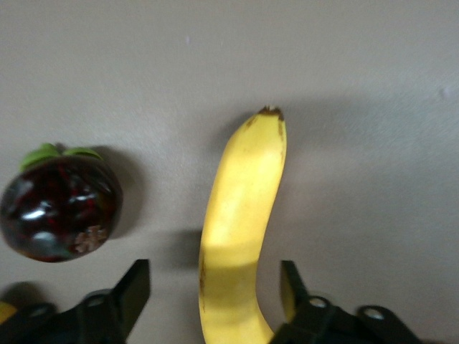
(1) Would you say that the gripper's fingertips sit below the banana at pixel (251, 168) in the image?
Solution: yes
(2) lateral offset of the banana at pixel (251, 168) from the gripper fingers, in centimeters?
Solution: 2.1 centimeters right
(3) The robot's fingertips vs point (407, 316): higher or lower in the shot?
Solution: higher
